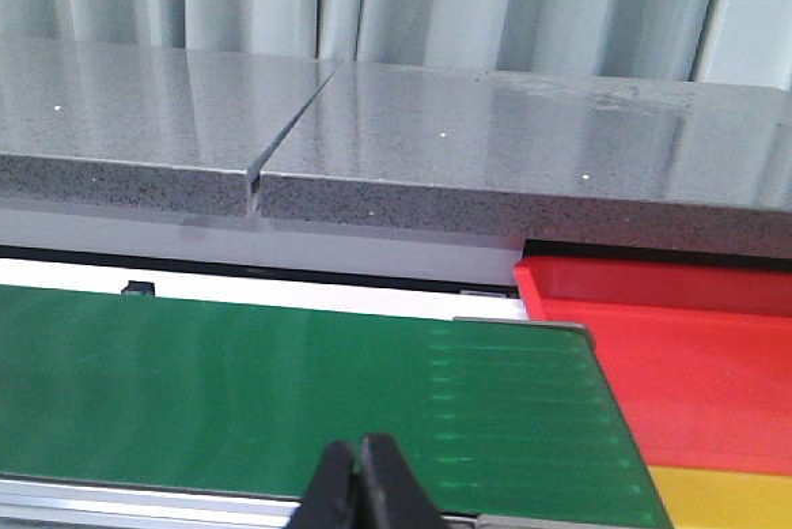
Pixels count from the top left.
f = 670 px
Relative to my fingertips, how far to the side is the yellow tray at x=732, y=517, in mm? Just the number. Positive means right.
187

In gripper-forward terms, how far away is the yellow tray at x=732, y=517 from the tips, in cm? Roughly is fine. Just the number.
18

